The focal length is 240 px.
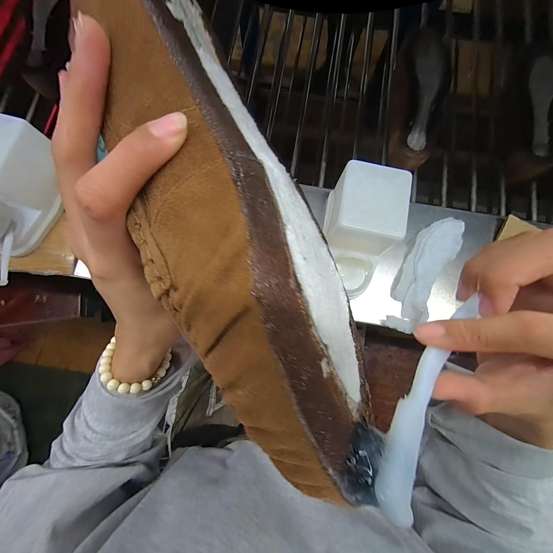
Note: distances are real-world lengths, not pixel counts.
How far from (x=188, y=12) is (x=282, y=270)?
0.15 meters

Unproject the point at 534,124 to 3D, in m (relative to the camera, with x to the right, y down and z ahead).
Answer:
(0.509, -0.299, 0.470)

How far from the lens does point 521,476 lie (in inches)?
7.25

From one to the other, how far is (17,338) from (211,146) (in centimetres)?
159.9

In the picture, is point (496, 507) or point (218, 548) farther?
point (496, 507)

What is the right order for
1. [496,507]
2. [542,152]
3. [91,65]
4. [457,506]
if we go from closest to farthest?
[91,65]
[496,507]
[457,506]
[542,152]

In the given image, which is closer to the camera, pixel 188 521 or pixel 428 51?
pixel 188 521

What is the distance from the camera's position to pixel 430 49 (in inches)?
18.31

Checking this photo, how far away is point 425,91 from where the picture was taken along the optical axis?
18.16 inches

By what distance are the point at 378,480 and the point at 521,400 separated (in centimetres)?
10.4

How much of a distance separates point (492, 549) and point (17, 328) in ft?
5.47

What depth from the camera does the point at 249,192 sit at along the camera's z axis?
9.2cm

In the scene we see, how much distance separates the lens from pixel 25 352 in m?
1.07

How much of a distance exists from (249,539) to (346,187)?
1.232 feet

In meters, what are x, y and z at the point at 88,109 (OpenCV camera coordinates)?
(-0.080, -0.071, 0.101)

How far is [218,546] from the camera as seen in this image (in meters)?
0.16

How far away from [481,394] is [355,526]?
173 millimetres

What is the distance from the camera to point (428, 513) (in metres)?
0.25

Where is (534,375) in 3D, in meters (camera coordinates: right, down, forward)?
(0.133, 0.051, 0.123)

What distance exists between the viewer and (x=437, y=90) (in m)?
0.46

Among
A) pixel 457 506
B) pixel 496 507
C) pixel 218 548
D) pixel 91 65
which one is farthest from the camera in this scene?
pixel 457 506

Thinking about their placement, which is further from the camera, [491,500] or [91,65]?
[491,500]

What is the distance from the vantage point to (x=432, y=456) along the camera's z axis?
27.2cm
